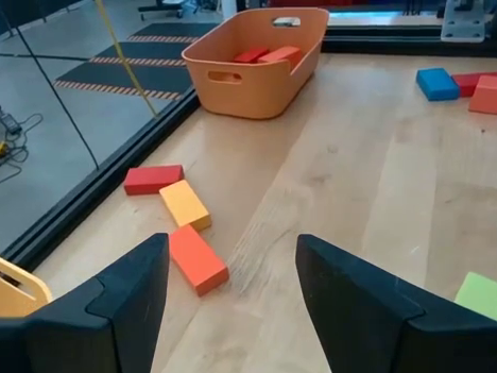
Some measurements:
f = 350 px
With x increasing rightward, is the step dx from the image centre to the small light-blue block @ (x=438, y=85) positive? yes
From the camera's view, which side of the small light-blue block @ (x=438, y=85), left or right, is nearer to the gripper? left
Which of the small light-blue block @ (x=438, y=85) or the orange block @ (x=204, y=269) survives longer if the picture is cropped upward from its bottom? the small light-blue block
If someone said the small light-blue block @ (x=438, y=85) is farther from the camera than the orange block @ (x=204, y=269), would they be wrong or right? right
